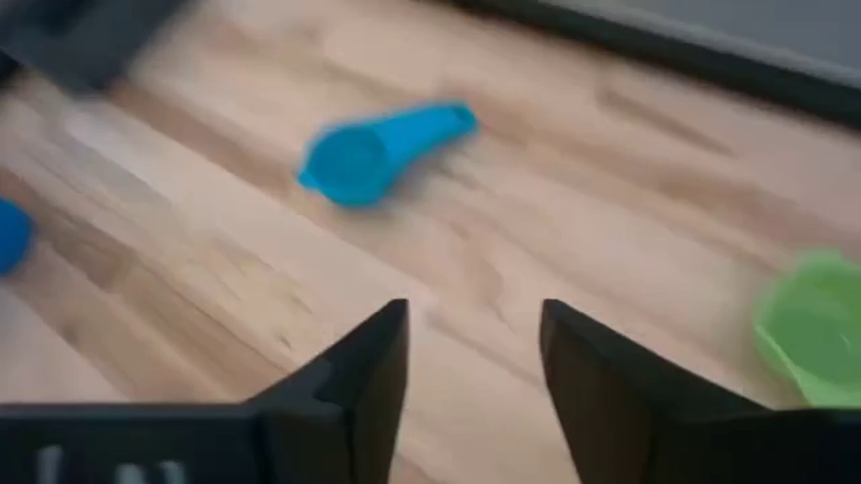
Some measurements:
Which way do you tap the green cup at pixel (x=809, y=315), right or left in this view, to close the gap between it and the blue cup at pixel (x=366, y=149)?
left
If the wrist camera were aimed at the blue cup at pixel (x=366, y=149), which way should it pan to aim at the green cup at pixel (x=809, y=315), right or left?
right
